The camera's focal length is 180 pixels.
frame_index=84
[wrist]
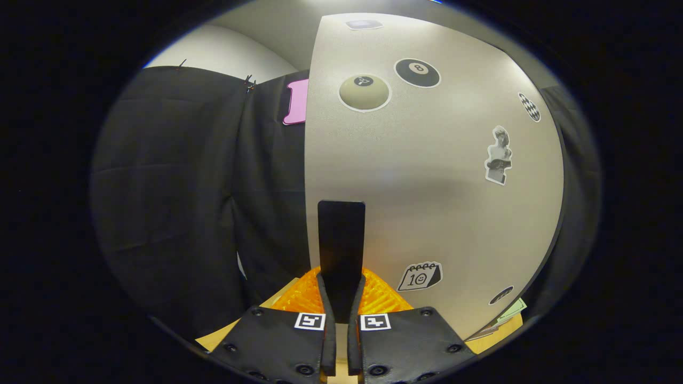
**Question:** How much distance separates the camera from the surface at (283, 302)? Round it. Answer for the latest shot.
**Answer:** The depth is 8cm.

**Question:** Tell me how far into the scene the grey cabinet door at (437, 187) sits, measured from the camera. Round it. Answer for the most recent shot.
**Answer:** 12cm or so.

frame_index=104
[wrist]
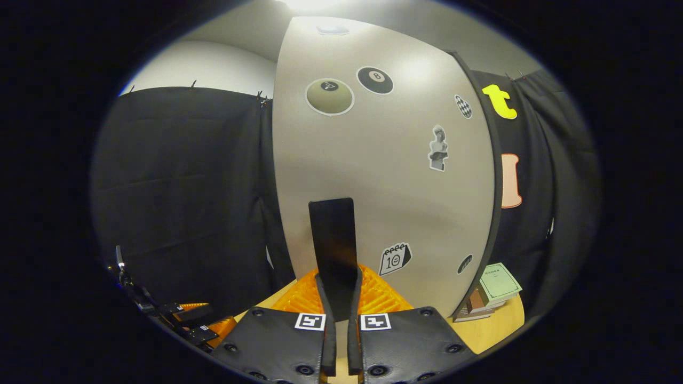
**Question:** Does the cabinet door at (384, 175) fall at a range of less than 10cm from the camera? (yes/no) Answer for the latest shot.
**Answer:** No.

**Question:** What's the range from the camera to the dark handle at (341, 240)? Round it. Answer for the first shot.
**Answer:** Approximately 10cm.

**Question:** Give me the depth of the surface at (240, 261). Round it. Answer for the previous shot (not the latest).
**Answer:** The surface at (240, 261) sits about 45cm away.

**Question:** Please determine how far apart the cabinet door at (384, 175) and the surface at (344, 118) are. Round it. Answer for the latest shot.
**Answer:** About 7cm.

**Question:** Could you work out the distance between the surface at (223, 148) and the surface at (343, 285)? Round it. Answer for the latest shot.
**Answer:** Looks like 59cm.

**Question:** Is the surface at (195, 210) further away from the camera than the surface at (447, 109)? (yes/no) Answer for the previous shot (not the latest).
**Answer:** Yes.

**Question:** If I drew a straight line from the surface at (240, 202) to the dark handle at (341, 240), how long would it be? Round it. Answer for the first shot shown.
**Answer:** My estimate is 43cm.

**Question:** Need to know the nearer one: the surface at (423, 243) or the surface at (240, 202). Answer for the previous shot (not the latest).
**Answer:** The closer one is the surface at (423, 243).

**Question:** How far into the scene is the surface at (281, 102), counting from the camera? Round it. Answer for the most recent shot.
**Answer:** The camera is 13cm from the surface at (281, 102).

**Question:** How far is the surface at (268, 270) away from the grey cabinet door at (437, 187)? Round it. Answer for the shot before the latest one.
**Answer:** Straight line: 55cm.

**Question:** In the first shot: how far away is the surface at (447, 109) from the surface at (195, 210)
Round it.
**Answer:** They're about 54cm apart.

